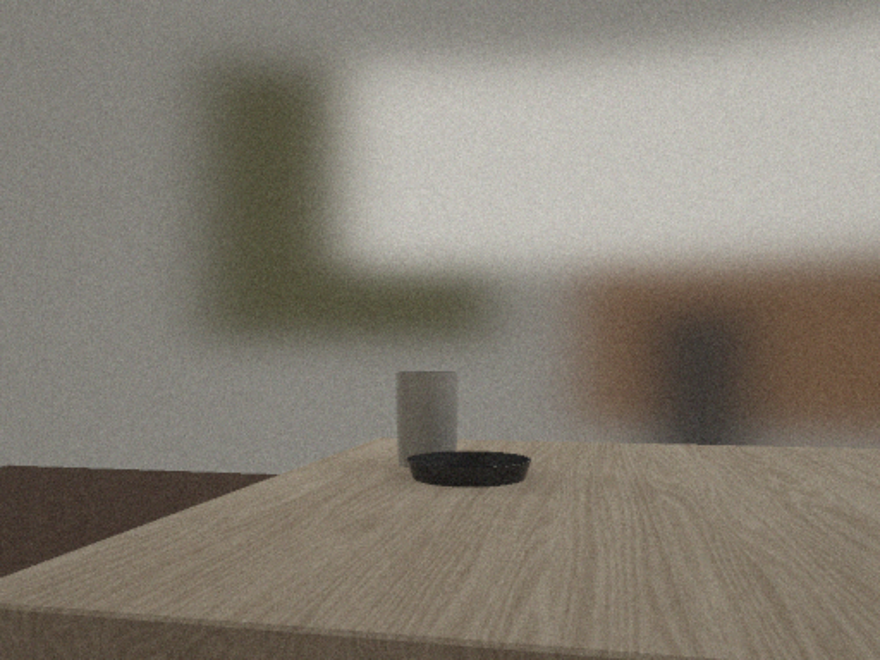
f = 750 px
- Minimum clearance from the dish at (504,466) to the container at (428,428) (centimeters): 0.7
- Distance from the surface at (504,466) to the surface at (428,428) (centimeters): 12.7
